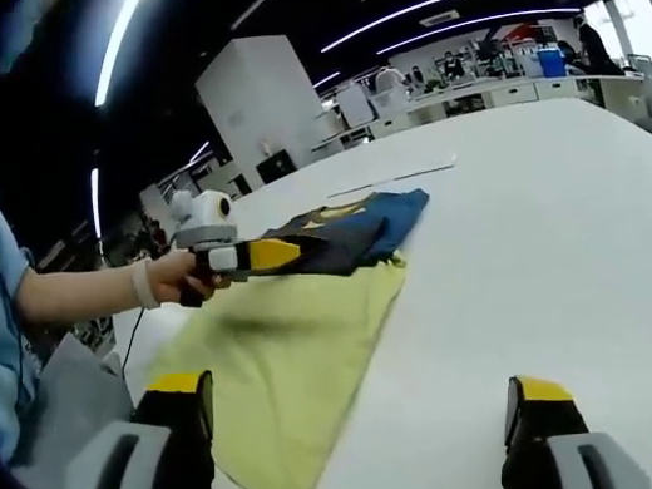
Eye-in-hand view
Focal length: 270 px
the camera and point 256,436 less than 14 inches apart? Yes.
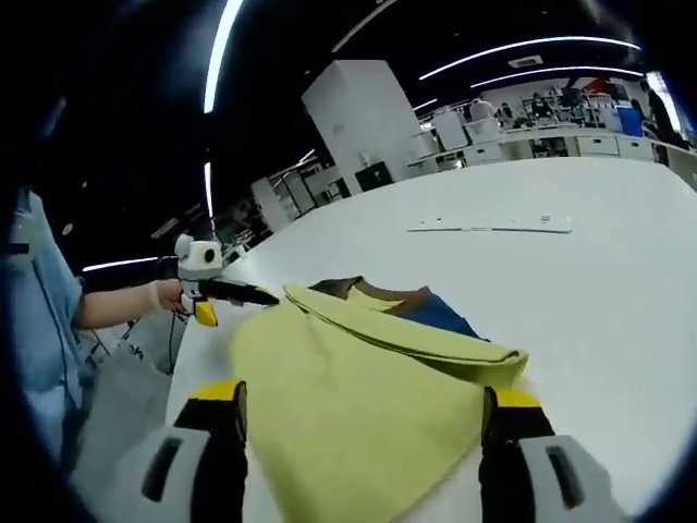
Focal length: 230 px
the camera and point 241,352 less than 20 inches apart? Yes.
